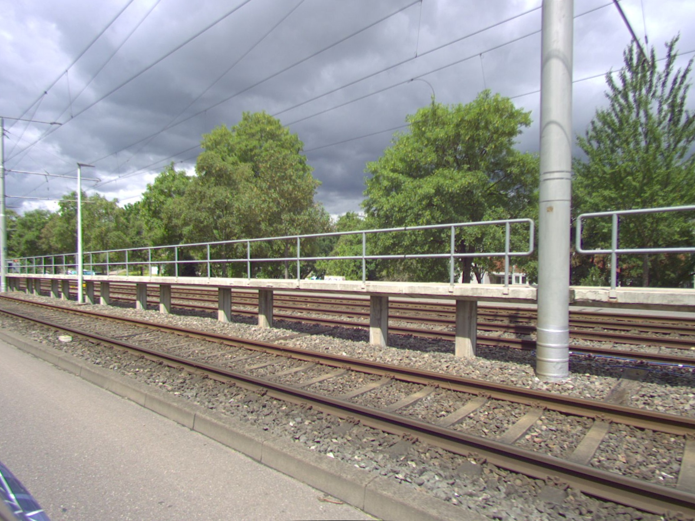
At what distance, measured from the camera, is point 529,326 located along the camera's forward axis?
8636 mm

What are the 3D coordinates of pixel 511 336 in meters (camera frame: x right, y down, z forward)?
(3.24, 1.45, 8.59)

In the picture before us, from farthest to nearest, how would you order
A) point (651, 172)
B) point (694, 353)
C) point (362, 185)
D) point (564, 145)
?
point (362, 185) > point (651, 172) > point (694, 353) > point (564, 145)

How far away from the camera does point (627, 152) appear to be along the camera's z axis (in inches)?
709

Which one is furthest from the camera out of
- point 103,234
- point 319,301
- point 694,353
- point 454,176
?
point 103,234

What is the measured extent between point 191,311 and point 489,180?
18118 millimetres

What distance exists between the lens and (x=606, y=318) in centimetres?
1045

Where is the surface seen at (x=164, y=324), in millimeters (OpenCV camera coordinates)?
(-4585, 1548, 10838)

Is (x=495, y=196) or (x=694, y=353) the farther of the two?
(x=495, y=196)

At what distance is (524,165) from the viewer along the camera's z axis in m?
25.4

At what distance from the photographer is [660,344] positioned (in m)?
7.17

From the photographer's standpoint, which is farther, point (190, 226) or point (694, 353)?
point (190, 226)

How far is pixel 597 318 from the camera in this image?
1053 centimetres

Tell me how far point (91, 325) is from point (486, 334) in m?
9.79

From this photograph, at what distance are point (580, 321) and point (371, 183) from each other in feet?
67.6

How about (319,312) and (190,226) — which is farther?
(190,226)

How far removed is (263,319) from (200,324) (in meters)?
1.73

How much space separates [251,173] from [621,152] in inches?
913

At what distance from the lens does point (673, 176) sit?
67.3 ft

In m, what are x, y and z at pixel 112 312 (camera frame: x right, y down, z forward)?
(-7.76, 1.66, 14.23)

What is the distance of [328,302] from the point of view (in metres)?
16.5

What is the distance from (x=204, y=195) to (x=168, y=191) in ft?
29.7

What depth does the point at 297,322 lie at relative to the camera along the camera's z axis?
35.1ft
